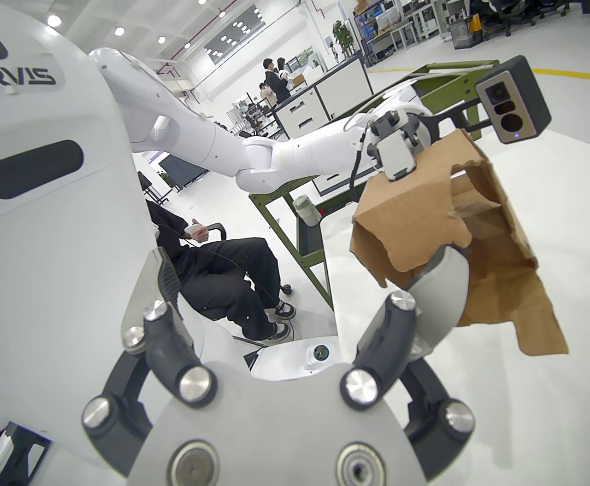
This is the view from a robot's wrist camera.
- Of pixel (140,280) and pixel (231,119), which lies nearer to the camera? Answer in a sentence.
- Between pixel (140,280) and pixel (231,119), the one closer to the camera is pixel (140,280).
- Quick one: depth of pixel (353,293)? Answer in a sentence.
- Relative to the camera, pixel (353,293) sits at a depth of 0.460 m.
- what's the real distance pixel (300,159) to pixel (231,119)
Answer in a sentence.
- A straight line from pixel (300,159) to pixel (231,119) would be 6.010 m long.
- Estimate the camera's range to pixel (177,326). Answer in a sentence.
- The distance from the camera to pixel (177,326) is 0.077 m.
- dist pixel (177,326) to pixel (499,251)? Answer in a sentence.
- The direct distance between pixel (177,326) and pixel (499,251) works out to 0.190 m.
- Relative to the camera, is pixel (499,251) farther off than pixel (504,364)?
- Nope.
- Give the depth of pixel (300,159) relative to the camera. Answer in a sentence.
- The photo places pixel (300,159) at a depth of 0.396 m.
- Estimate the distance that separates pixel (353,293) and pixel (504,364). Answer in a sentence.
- As the crow flies, pixel (353,293) to pixel (504,364) is 0.254 m.
